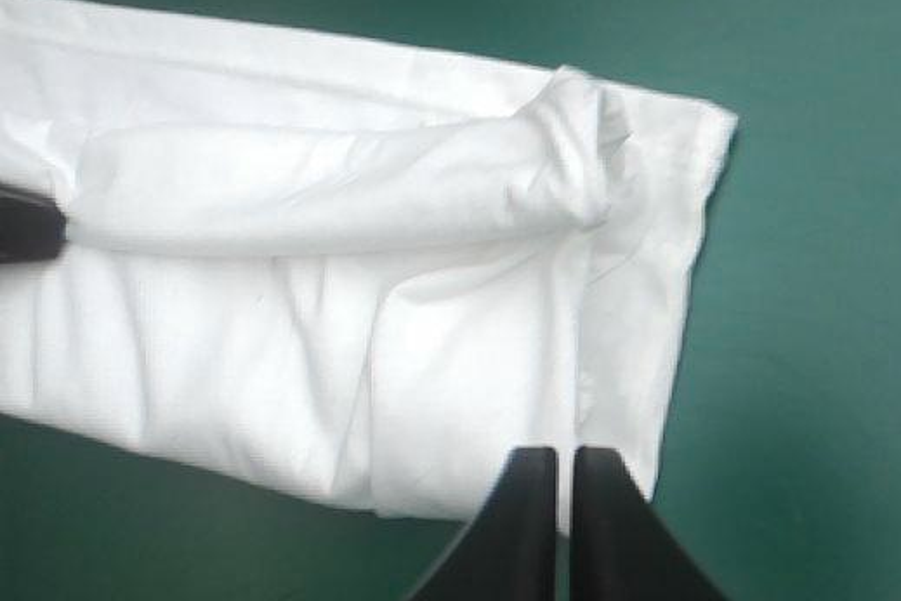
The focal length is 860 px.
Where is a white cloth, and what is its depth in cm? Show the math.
Location: (360, 266)
Endpoints: (304, 495), (370, 40)
Size in pixels = sqrt((370 - 304)^2 + (495 - 40)^2) = 460 px
Physical size ≈ 17.4 cm
Distance from the camera = focal length * physical size / size in pixels = 860 * 17.4 / 460 = 32.5 cm
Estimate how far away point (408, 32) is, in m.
0.338
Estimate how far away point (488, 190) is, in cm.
29.1
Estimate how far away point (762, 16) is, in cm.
30.4
